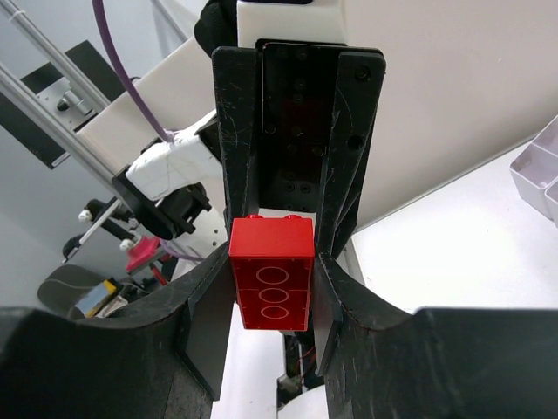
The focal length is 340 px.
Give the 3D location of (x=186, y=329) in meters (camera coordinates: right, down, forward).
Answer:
(-0.022, 0.027, 0.074)

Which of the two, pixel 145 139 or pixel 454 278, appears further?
pixel 145 139

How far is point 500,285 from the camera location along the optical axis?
0.53m

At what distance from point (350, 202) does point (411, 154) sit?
25.58 inches

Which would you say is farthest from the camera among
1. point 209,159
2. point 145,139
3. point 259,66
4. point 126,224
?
point 126,224

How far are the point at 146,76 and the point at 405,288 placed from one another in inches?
25.49

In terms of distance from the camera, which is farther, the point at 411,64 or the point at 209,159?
the point at 411,64

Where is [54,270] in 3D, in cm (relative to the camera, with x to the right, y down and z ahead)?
(-170.1, 46.2, 248.0)

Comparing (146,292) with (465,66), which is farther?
(146,292)

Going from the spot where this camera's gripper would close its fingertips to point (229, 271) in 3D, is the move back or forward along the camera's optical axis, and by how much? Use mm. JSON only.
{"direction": "back", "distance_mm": 23}

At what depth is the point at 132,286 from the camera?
251.1 centimetres

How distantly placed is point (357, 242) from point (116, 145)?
58.6cm

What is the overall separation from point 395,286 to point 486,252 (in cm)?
16.7

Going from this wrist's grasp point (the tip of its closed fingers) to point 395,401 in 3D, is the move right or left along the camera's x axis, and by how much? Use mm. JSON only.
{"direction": "right", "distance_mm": 19}

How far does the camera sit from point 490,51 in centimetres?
67.9

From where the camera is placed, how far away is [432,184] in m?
0.82

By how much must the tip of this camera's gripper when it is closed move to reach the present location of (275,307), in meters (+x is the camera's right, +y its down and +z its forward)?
(0.001, 0.025, 0.002)

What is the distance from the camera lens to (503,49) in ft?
2.22

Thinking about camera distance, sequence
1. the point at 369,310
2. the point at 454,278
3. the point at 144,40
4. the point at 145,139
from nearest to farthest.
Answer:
the point at 369,310 < the point at 454,278 < the point at 145,139 < the point at 144,40

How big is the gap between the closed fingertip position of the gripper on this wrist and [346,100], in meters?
0.08

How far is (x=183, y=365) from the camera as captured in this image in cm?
7.3

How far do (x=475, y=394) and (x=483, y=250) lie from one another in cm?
65.4

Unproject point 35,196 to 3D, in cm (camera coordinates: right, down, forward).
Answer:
(-166.7, -6.7, 224.4)

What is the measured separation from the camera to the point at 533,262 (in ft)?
1.72

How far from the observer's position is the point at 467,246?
0.61 m

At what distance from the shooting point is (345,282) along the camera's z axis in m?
0.10

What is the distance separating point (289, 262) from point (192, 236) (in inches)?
15.89
